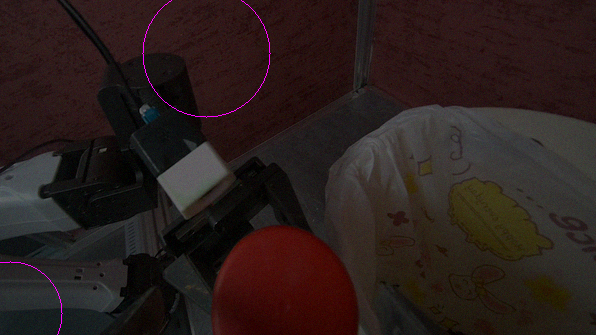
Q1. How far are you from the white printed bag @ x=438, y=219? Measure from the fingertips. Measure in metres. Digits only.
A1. 0.274

